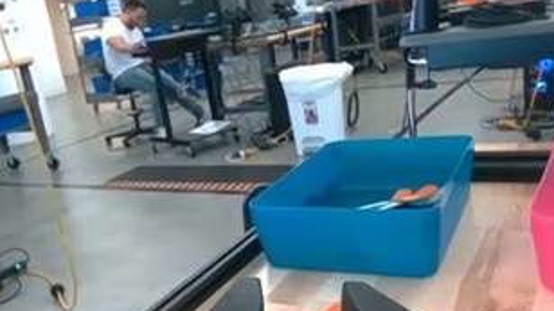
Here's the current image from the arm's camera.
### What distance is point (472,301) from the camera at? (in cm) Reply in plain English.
Point (472,301) has a depth from the camera of 47.0 centimeters.

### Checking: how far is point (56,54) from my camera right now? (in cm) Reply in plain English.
The range from the camera to point (56,54) is 563.3 centimeters.

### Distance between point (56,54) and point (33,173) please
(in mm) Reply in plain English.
The actual distance between point (56,54) and point (33,173) is close to 1294 millimeters.

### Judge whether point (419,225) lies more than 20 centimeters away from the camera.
Yes.

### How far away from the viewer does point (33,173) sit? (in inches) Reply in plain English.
The range from the camera to point (33,173) is 196.9 inches.

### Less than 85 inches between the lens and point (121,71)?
No.

